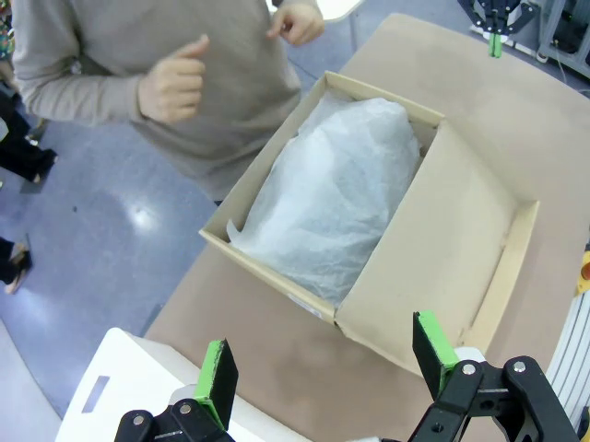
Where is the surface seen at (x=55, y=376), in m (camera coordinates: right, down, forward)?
(-1.485, 0.932, 1.549)

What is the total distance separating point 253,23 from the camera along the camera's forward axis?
49.3 cm

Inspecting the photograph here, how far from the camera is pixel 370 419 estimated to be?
41.8cm

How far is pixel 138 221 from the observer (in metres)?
1.808

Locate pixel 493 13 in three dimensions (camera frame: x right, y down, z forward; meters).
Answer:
(0.289, -0.310, 0.354)

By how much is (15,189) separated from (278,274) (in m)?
3.115

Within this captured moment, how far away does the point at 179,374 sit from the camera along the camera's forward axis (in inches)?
14.80

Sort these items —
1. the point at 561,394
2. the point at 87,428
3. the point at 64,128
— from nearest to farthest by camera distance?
the point at 87,428, the point at 561,394, the point at 64,128

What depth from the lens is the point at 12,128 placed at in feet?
5.926

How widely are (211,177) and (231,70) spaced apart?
0.257 m

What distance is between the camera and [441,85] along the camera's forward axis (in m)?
0.613

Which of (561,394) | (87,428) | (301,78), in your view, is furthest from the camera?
(301,78)

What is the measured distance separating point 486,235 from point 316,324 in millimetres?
293

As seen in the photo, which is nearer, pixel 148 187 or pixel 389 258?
pixel 389 258

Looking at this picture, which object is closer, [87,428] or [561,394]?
[87,428]

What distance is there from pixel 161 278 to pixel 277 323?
4.379ft

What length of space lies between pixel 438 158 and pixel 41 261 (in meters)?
2.478

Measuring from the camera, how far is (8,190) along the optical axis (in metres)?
2.254

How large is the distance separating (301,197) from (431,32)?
0.604 meters

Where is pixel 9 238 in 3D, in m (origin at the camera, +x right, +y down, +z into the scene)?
(-2.348, 0.106, 2.036)

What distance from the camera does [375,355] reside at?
45.5 cm

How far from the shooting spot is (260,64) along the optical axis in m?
0.554

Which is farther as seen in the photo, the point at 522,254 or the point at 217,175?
the point at 217,175
